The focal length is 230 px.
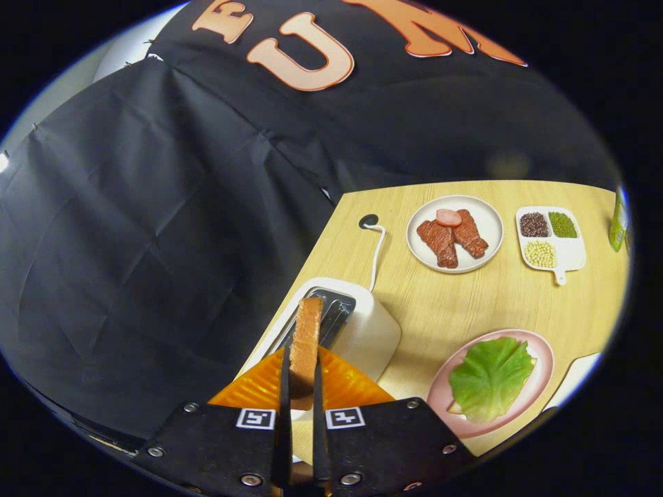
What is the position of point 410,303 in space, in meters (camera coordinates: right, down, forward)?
(0.148, 0.113, 0.391)

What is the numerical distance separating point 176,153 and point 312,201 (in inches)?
25.76

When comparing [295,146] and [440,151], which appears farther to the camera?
[295,146]

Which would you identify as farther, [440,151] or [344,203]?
[344,203]

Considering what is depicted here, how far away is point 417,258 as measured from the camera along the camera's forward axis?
0.423 m

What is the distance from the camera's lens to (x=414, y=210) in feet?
1.808

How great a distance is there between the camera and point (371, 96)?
51.5 cm

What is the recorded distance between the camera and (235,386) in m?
0.081

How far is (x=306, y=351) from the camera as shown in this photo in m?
0.120

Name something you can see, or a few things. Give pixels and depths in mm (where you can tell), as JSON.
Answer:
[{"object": "pink plate", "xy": [540, 352]}, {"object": "toaster", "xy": [362, 331], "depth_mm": 231}, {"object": "white plate", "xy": [493, 220], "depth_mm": 377}]

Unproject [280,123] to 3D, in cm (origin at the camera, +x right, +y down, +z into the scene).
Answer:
(-18.6, -58.9, 77.5)

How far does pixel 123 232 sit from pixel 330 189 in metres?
0.902

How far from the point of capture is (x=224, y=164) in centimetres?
78.9

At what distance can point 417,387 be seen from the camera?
0.886 feet

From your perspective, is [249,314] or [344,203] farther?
[249,314]

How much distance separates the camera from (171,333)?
2.131 ft

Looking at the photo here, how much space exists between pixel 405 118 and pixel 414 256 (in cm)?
46.5

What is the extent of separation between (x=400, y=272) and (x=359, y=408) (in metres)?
0.407
